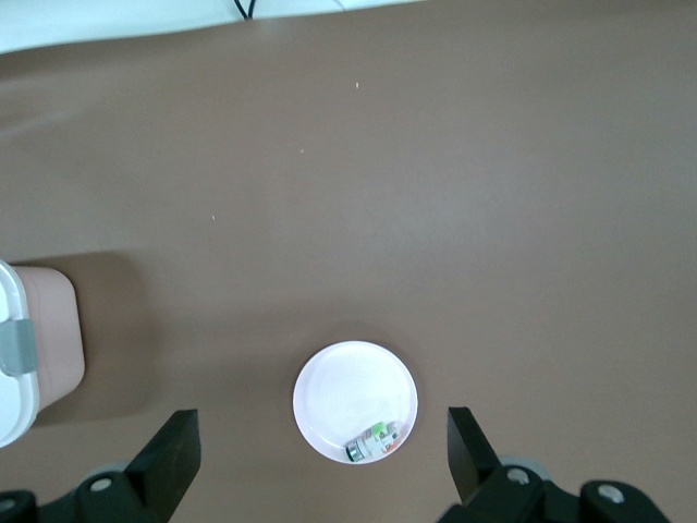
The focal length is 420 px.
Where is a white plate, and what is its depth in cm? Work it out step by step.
Position in the image: (354, 386)
Opposite edges: (296, 420), (412, 380)
Span in the image = sqrt((412 - 296)^2 + (420 - 380)^2) = 123 px
Real span: about 18.3 cm
Depth = focal length * real span / span in the image = 420 * 18.3 / 123 = 62.5 cm
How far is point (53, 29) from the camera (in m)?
0.638
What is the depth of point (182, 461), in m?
0.134
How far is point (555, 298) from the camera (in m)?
0.631
